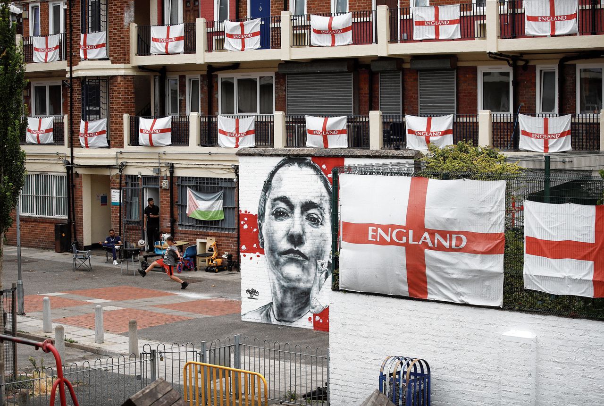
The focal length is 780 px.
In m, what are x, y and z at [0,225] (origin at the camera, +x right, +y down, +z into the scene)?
(-5.28, 0.40, 13.71)

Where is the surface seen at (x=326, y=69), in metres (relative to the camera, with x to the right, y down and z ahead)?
(0.82, -4.47, 26.30)

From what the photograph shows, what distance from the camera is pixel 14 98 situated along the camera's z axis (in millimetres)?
13797

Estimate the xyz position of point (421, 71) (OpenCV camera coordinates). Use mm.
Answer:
(3903, -4303, 25562)

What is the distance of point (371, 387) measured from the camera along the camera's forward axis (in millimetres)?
11508

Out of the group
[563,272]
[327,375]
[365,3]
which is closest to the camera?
[563,272]

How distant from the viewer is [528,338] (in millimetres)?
10172

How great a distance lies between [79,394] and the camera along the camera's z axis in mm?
12875

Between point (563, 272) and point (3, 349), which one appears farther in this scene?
point (3, 349)

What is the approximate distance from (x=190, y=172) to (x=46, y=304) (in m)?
11.0

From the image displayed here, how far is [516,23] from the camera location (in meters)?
23.2

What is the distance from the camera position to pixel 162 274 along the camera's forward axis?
25578 mm

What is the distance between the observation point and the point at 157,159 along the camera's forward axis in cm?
2836

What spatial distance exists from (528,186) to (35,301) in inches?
581

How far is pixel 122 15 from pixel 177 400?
21.5 m

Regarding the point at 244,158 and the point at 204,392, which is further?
the point at 244,158

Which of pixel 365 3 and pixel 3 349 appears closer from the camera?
pixel 3 349

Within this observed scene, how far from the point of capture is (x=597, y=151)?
71.4 feet

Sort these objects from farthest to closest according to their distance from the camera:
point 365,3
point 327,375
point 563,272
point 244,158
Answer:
1. point 365,3
2. point 244,158
3. point 327,375
4. point 563,272

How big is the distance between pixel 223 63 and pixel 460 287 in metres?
18.6

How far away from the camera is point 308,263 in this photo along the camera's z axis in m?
16.3

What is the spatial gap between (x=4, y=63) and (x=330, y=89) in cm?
1453

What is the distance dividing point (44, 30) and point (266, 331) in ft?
66.0
